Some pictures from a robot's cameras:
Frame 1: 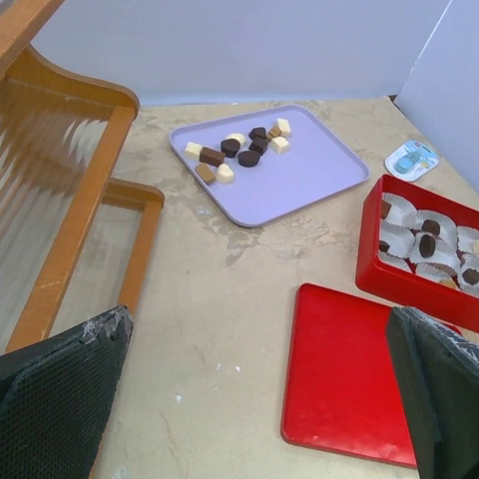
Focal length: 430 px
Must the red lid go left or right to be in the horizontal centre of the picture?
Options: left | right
left
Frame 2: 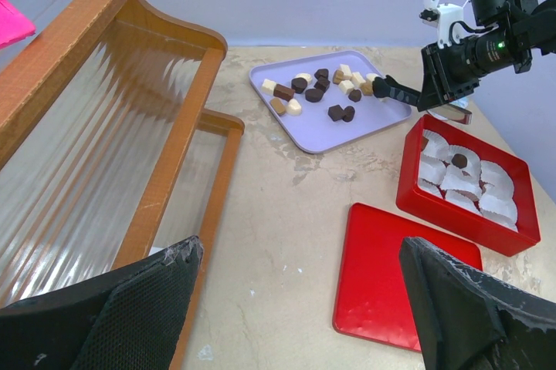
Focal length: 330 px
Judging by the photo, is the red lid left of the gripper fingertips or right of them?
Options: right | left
right
